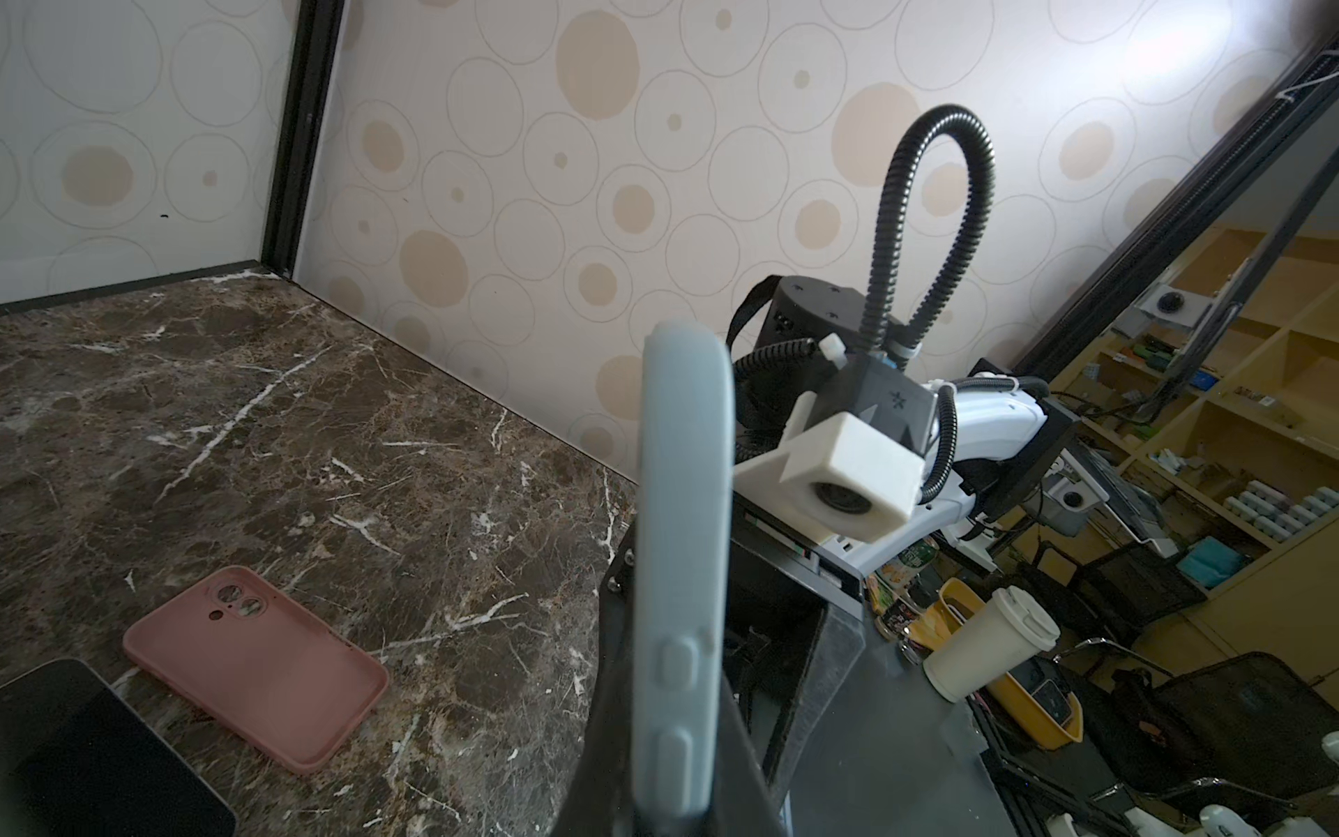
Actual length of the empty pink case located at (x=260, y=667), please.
15.3 cm
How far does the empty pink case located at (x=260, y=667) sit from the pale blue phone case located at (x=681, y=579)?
41.8 cm
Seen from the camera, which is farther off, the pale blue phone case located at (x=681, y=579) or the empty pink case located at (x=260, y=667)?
the empty pink case
